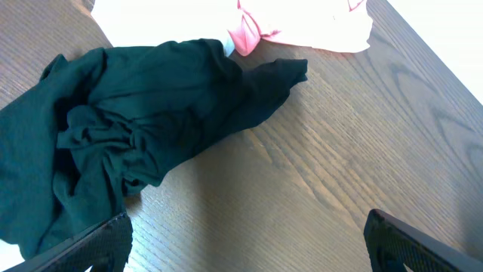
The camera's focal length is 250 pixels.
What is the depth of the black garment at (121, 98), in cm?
21.3
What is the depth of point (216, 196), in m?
0.267
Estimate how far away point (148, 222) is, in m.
0.240
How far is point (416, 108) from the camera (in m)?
0.396
